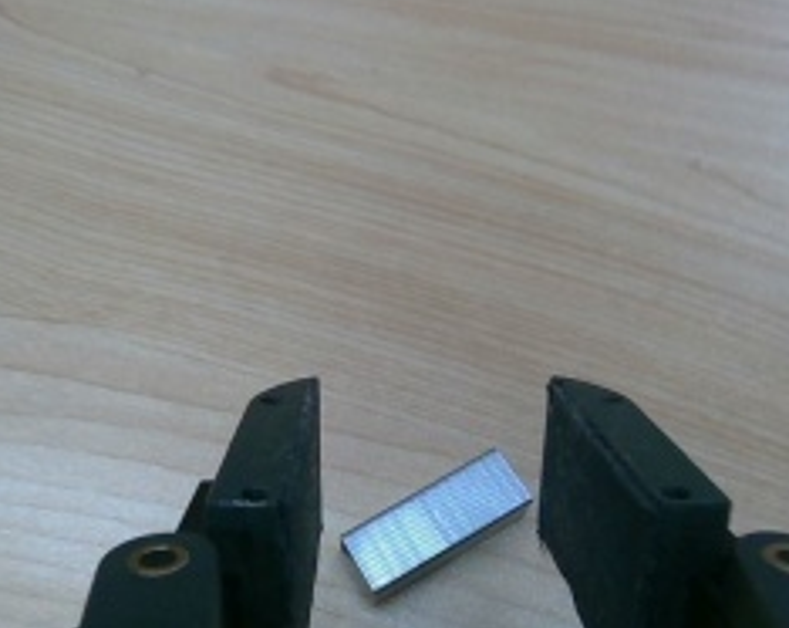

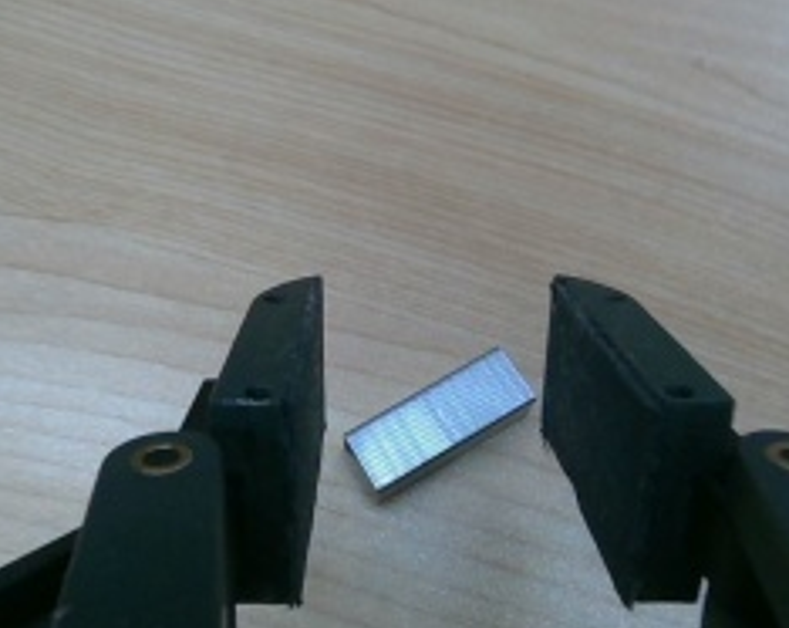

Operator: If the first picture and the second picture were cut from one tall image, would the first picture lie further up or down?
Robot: Up
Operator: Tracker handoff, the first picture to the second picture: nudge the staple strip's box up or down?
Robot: Up
